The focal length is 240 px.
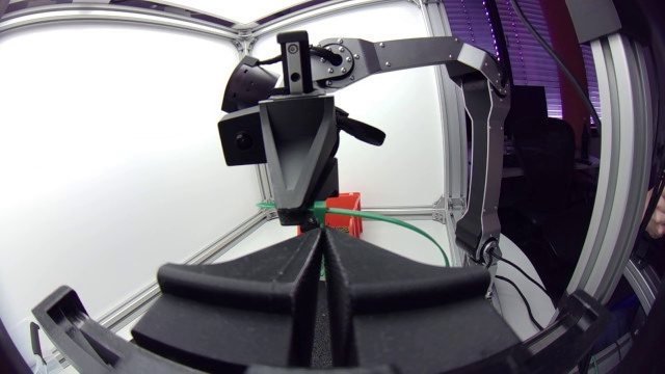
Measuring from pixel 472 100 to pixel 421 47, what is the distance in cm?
12.6

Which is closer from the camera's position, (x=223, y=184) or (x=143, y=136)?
(x=143, y=136)

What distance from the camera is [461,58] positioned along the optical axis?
28.1 cm

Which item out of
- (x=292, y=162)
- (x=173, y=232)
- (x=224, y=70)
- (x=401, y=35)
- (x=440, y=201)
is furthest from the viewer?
(x=224, y=70)

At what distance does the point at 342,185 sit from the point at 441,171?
358mm

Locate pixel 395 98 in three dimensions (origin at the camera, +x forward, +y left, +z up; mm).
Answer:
(719, -237, 232)

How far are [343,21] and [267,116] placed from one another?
0.747m

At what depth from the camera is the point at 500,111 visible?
0.941 feet

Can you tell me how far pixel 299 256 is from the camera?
6.5 cm

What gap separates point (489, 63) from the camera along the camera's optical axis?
0.266 meters

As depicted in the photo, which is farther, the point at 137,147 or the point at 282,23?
the point at 282,23

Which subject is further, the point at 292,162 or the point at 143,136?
the point at 143,136

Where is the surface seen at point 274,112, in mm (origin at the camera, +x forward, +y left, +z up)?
(149, 31, 37)

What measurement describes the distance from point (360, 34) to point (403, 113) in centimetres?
30.8

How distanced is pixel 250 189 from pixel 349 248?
0.904 meters

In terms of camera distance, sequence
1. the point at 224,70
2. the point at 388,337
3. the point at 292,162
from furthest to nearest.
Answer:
the point at 224,70 → the point at 292,162 → the point at 388,337

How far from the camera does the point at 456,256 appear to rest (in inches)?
18.28

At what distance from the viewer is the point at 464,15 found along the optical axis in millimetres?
1806

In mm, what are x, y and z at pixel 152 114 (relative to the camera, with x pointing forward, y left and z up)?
(527, 482, 155)

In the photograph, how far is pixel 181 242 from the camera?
59.8cm

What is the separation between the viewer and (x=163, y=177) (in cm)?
56.5

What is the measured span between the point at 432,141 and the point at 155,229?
88.5 cm

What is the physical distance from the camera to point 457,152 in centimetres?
64.9
